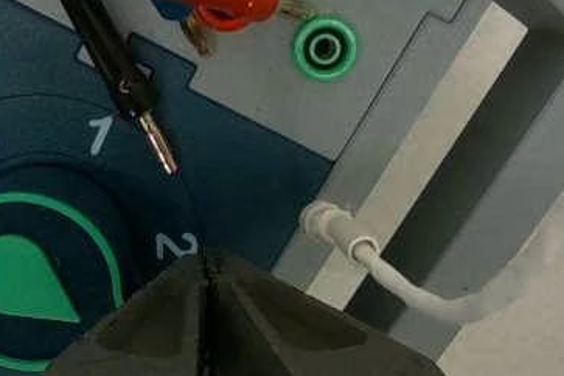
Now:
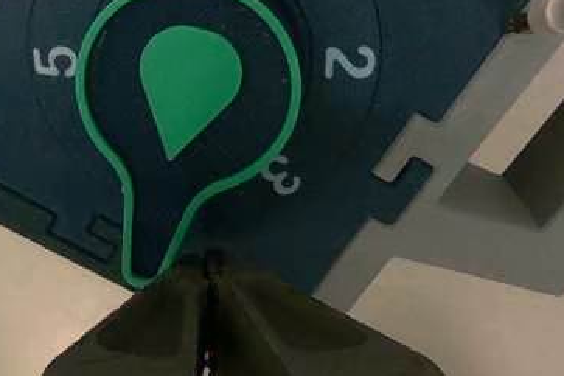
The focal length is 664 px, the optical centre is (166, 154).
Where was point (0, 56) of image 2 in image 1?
out of view
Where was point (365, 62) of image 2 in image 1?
[189, 246]
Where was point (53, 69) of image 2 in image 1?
out of view
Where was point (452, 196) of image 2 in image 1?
hidden
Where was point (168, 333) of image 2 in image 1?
on the gripper
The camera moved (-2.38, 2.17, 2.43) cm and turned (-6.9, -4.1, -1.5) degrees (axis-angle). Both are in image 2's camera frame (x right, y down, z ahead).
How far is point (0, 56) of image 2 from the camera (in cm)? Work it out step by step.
Match in image 1: out of view, so can't triangulate
Estimated depth: about 14.6 cm
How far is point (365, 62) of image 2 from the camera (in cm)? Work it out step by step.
Match in image 1: (189, 246)
Lens distortion: small
Without the rotation = (189, 246) rotated by (6.9, 4.1, 1.5) degrees = (235, 167)
Parallax in x = 235 - 365 = -130 px
Pixels from centre = 235 - 166 = 69 px
Depth = (focal length * move right - pixels from centre * move ahead) / parallax = (664 * (-2.38) - 69 * 2.43) / (-130) = (-1580.32 - 167.67) / (-130) = -1747.99 / (-130) = 13.4 cm
